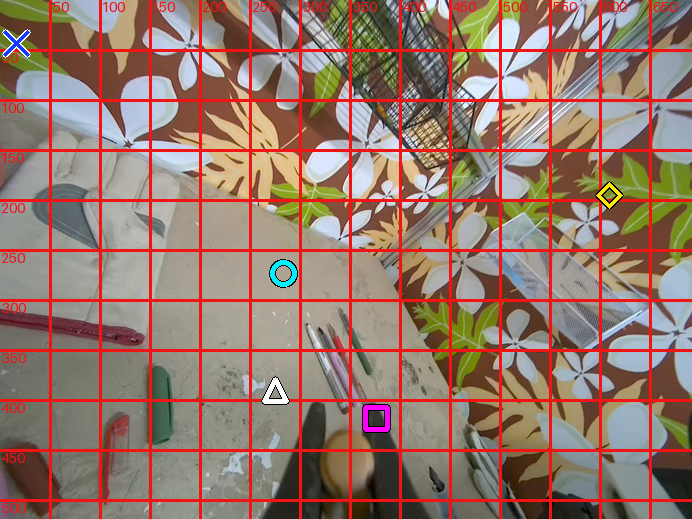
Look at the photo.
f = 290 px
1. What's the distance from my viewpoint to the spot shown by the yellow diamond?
65 centimetres.
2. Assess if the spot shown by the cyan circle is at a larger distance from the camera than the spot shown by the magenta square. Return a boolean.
True
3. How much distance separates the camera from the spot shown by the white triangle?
34 centimetres.
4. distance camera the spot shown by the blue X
32 centimetres.
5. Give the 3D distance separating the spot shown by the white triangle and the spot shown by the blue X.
46 centimetres.
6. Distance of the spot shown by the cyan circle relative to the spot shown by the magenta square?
43 centimetres.
